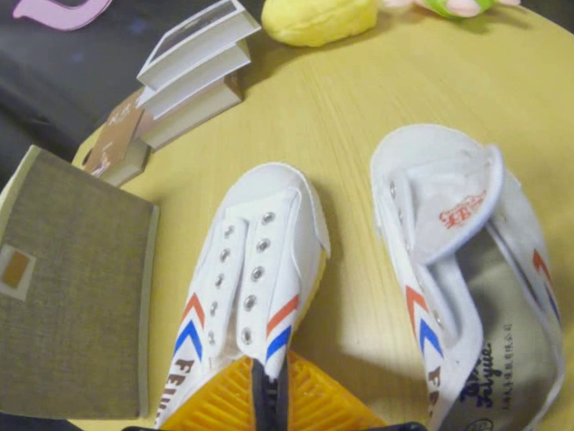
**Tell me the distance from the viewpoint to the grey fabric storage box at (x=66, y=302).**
around 0.187 m

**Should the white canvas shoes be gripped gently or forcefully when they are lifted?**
Gently

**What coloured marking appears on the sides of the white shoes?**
The sides of the shoes bear red and blue chevron-shaped stripes.

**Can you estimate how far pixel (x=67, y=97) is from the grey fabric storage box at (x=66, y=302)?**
around 0.886 m

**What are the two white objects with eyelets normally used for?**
They are shoes, which are normally worn on the feet for walking or exercise.

